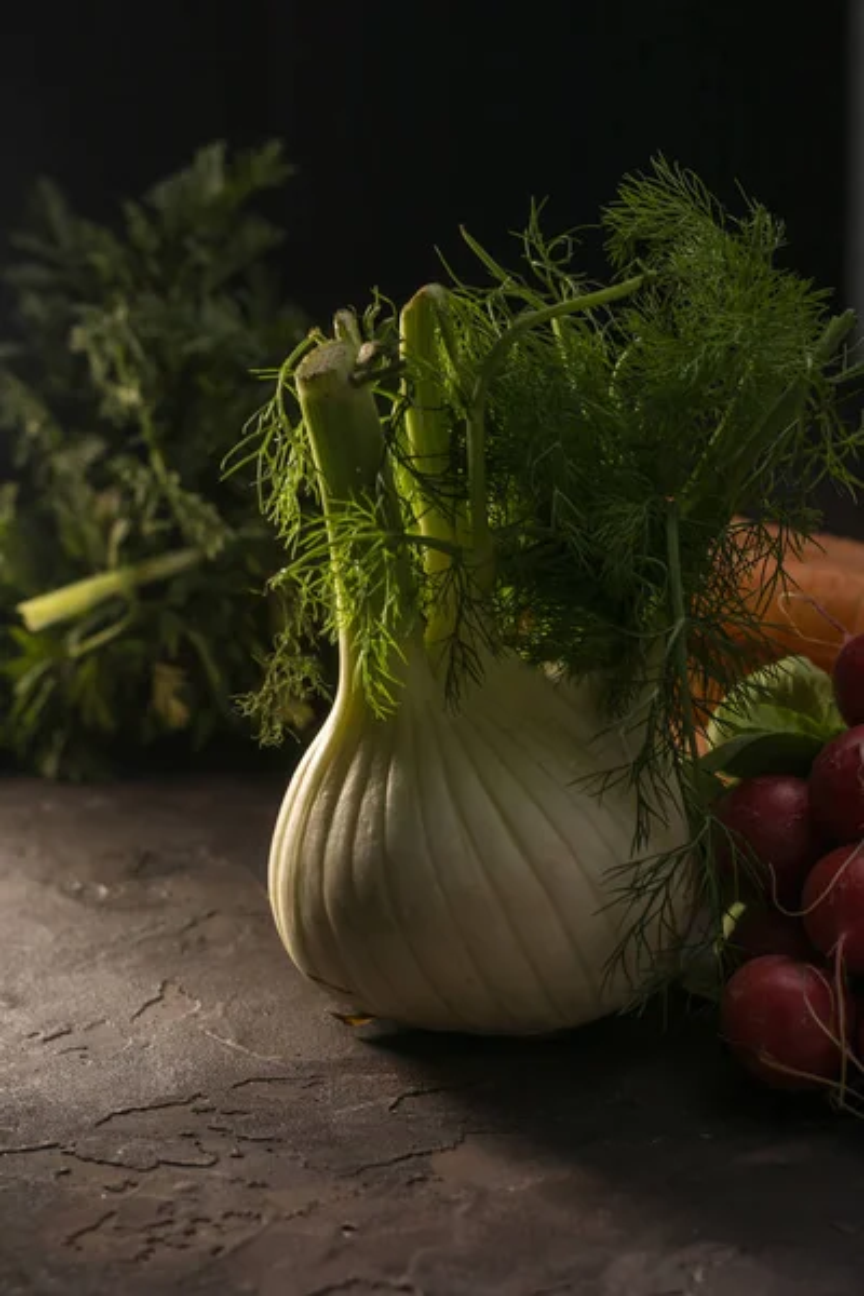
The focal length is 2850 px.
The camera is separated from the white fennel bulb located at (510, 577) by 0.706m.
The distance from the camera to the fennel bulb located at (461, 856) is 0.685m.
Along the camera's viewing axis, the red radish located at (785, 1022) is 0.661m out.
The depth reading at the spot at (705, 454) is 0.698m.
